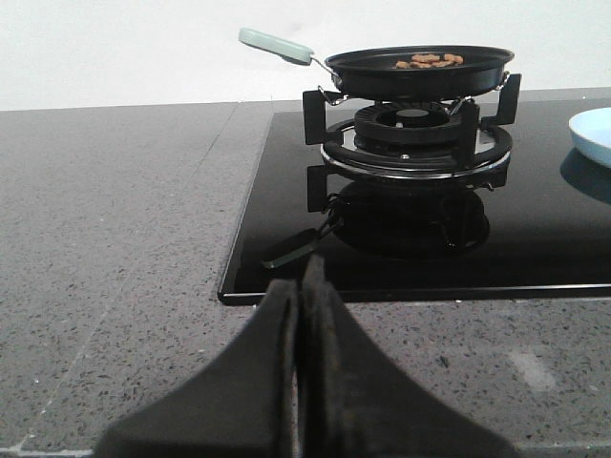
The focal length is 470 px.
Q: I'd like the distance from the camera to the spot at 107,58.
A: Depth: 68.5 cm.
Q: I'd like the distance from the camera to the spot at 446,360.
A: Depth: 20.8 cm.
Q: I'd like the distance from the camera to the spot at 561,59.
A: Depth: 68.8 cm.
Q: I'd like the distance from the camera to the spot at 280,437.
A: Depth: 6.2 cm.
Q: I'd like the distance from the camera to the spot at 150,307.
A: Depth: 25.1 cm.
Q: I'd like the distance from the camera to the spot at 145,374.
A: Depth: 20.7 cm.
